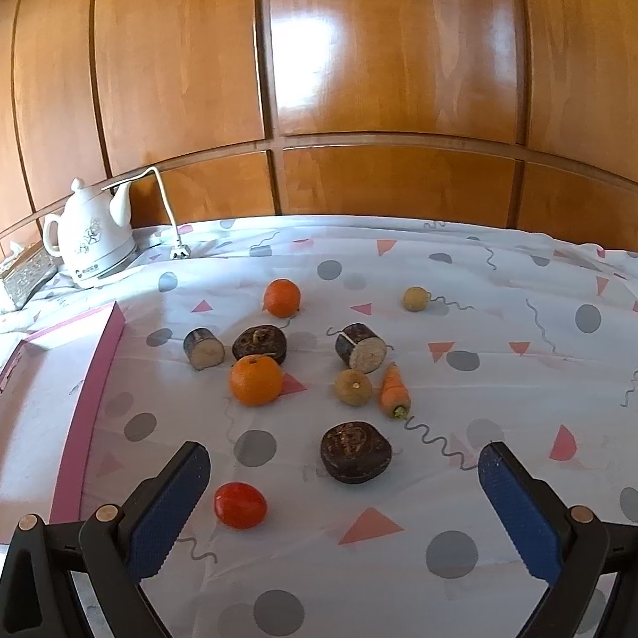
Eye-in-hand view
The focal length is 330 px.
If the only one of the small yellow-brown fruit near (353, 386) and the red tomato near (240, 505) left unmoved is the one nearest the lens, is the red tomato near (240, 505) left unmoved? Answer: yes
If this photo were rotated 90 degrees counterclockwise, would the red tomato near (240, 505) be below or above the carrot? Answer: below
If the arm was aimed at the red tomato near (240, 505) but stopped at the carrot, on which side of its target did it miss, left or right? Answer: right
